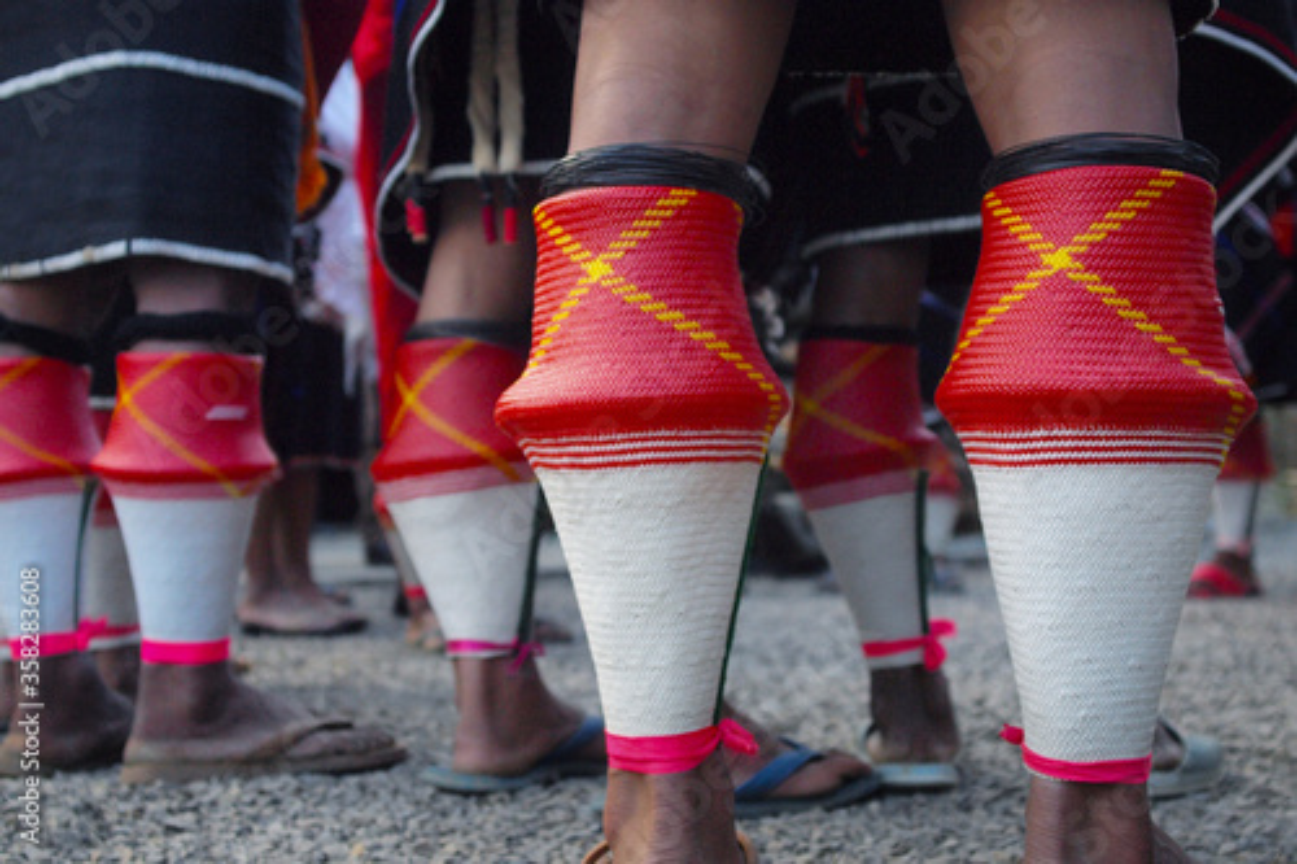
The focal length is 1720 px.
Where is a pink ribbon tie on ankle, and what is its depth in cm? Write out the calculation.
Position in the image: (1080, 769)
Endpoints: (999, 735), (1147, 779)
Apparent span = √((1147 - 999)² + (779 - 735)²) = 154 px
Physical span ≈ 7.3 cm
Depth = focal length × physical span / apparent span = 1720 × 7.3 / 154 = 81.5 cm
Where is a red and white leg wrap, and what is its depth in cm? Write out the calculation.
Position in the image: (1093, 444)
Endpoints: (1088, 777), (1098, 169)
Apparent span = √((1098 - 1088)² + (777 - 169)²) = 608 px
Physical span ≈ 28.5 cm
Depth = focal length × physical span / apparent span = 1720 × 28.5 / 608 = 80.6 cm
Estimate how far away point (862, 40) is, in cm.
98.6
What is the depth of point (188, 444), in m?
1.174
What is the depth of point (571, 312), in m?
0.842
